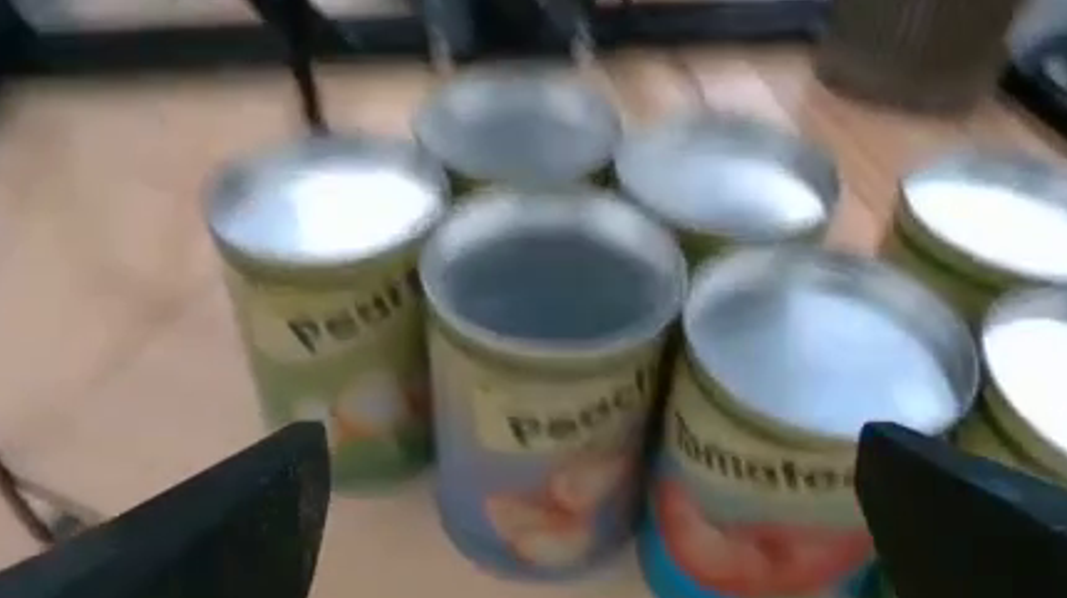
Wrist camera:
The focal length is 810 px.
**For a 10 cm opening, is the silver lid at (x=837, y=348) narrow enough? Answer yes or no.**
Yes

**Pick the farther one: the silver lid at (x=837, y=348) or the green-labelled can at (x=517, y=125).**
The green-labelled can

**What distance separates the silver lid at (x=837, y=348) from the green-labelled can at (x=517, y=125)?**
12.6 cm

